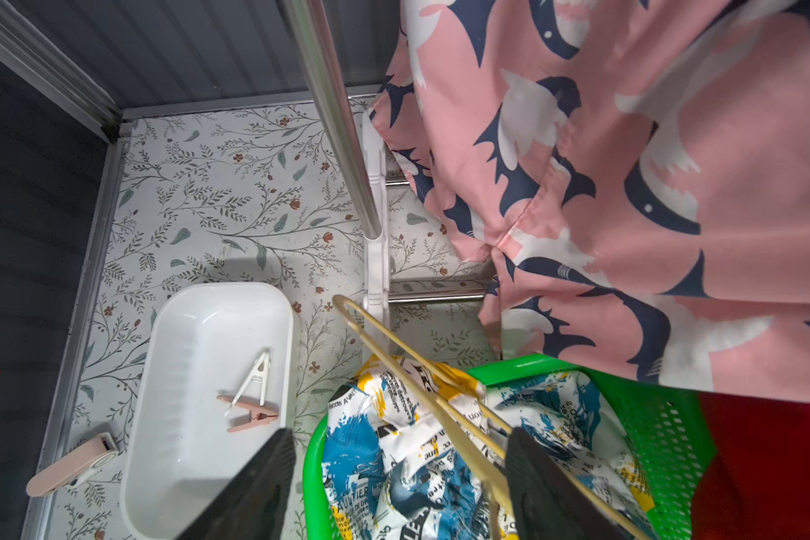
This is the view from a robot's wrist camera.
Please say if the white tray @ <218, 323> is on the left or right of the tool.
left
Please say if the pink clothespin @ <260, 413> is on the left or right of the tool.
left
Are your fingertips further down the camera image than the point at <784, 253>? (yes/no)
Yes.
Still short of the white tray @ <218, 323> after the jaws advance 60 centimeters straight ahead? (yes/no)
No.
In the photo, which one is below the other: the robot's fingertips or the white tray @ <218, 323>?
In the photo, the robot's fingertips are below the white tray @ <218, 323>.
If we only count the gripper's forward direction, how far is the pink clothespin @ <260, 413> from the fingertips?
197 millimeters more.
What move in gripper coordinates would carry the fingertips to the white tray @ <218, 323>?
The hand-frame displacement from the fingertips to the white tray @ <218, 323> is 241 millimeters to the left, 156 millimeters down and 274 millimeters forward.
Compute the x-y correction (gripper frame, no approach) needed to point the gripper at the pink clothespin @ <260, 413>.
It's 168 millimeters to the left and 226 millimeters down.
